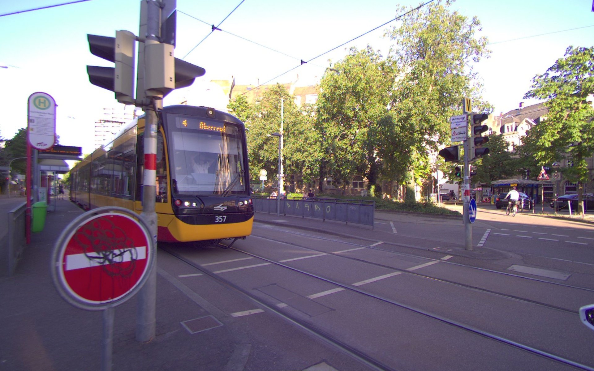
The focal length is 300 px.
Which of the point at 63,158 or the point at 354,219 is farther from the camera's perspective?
the point at 63,158

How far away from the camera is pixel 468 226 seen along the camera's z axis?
41.4ft

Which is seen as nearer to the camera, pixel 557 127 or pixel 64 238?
pixel 64 238

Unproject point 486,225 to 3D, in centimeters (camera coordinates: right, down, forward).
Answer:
(785, 154, 1280)

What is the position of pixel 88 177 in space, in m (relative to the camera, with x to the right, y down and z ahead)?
(-11.38, -0.53, 16.45)

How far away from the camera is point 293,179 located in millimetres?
54373

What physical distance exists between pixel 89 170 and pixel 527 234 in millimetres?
20199

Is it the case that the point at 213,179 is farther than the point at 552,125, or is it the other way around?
the point at 552,125

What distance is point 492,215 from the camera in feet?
61.4

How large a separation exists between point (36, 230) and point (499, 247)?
40.5 ft

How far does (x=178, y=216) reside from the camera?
20.6 feet

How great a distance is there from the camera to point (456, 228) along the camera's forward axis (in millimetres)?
11512

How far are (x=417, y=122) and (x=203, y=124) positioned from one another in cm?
1117

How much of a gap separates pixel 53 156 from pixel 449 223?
21.2 m

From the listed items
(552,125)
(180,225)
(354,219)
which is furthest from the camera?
(552,125)

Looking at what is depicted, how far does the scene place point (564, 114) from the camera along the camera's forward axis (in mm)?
20827

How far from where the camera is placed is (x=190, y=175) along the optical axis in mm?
7059

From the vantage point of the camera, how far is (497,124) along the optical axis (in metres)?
62.5

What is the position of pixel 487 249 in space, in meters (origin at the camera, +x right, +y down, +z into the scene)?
(4.58, 1.45, 7.42)

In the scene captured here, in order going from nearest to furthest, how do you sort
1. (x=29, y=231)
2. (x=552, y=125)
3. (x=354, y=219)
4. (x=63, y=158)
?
(x=29, y=231) < (x=354, y=219) < (x=63, y=158) < (x=552, y=125)

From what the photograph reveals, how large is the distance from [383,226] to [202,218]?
288 inches

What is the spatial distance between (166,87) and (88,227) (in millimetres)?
8048

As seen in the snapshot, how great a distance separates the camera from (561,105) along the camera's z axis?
20.5 meters
